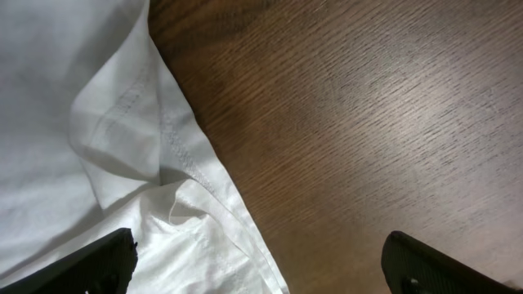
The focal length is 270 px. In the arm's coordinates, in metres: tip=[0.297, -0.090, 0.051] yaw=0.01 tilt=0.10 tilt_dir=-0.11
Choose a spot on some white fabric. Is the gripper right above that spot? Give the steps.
White fabric: pixel (157, 189)
Going straight down, the gripper lands at: (248, 160)
Gap right in the image ≈ -0.052 m
Gap up in the image ≈ -0.014 m
Image right, in the arm's axes = (cos(yaw), sin(yaw)) = (cos(0.01), sin(0.01)) = (1.000, 0.010)
Image up, in the arm's axes = (-sin(yaw), cos(yaw)) = (-0.010, 1.000)
Move = gap right × image right + gap up × image up = -0.052 × (1.000, 0.010) + (-0.014) × (-0.010, 1.000) = (-0.052, -0.015) m
New position = tip + move = (0.297, -0.090) + (-0.052, -0.015) = (0.245, -0.105) m
Length of the move = √((-0.052)² + (-0.015)²) = 0.054 m
Lined up (within 0.02 m)? 0.054 ≥ 0.02, so no
